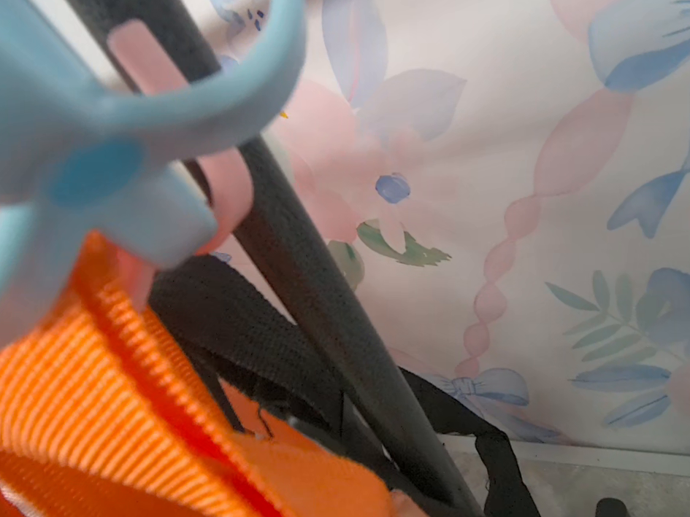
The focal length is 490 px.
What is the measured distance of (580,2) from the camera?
0.260 m

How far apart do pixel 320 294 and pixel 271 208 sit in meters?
0.023

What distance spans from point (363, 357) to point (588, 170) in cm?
26.1

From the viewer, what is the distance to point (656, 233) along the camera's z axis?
12.81 inches

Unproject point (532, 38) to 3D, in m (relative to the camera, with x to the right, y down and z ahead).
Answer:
(0.112, -0.122, 0.283)

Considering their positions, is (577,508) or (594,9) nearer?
(594,9)

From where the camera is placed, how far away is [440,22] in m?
0.301

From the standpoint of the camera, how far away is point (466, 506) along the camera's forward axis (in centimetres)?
17.2

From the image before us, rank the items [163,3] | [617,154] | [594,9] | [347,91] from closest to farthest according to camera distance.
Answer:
[163,3], [594,9], [617,154], [347,91]

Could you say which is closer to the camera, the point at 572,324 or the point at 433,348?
the point at 572,324

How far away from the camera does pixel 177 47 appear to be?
88 millimetres

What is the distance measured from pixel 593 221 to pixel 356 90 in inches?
7.67

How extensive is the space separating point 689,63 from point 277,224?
268 millimetres

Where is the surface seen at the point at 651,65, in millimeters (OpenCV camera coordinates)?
(175, -103, 263)

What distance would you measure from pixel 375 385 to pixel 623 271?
0.306m

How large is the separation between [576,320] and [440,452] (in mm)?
305

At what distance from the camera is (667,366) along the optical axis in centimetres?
39.6

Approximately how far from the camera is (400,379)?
0.141 metres

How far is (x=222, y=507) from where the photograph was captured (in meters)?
0.076

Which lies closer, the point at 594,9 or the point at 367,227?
the point at 594,9

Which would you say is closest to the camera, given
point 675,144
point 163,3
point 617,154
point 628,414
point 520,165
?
point 163,3

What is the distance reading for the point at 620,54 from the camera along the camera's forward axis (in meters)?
0.267

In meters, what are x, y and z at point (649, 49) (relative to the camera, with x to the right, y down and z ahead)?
(0.171, -0.109, 0.259)
